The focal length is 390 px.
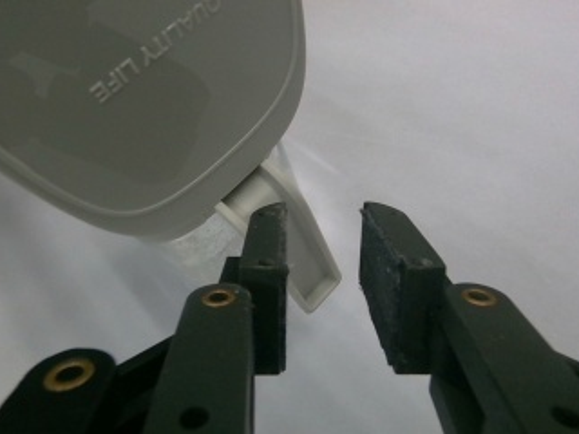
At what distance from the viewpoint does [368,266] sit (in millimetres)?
98

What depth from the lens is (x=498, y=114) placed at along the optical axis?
218mm

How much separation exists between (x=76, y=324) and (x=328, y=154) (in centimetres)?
17.3

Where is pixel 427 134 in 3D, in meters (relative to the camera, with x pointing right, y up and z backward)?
(0.079, 0.047, -0.224)

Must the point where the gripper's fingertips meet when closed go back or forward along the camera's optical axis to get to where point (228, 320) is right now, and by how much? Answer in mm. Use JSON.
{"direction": "back", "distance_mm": 48}

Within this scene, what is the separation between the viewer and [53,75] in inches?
2.76

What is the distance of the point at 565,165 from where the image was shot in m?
0.192

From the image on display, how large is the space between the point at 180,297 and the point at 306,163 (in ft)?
0.345

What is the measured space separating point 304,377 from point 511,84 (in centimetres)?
20.0

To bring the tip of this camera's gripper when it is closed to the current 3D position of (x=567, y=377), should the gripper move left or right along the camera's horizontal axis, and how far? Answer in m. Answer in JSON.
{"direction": "right", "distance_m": 0.027}

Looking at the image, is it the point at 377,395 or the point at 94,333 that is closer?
the point at 377,395

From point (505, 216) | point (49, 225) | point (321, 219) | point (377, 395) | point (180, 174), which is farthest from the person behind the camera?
point (49, 225)

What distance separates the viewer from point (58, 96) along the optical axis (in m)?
0.072

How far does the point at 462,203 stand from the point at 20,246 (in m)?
0.279

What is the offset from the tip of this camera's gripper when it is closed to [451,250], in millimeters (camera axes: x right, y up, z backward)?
(66, -9, -73)

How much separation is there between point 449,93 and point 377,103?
0.142 ft

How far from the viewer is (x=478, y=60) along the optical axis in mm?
244

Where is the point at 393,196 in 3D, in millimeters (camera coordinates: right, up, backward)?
(55, 11, -209)

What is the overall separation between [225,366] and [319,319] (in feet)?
0.443

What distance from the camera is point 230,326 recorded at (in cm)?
6.3

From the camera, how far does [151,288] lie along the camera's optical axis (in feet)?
0.722

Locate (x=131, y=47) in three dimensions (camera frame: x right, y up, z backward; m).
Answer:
(-0.031, 0.033, -0.077)

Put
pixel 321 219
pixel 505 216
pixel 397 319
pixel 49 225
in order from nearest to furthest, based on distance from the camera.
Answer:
pixel 397 319
pixel 505 216
pixel 321 219
pixel 49 225

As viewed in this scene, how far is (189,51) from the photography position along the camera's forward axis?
0.086 meters

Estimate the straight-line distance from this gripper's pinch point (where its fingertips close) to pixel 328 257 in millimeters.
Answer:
40

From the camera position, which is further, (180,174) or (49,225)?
(49,225)

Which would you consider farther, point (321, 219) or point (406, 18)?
point (406, 18)
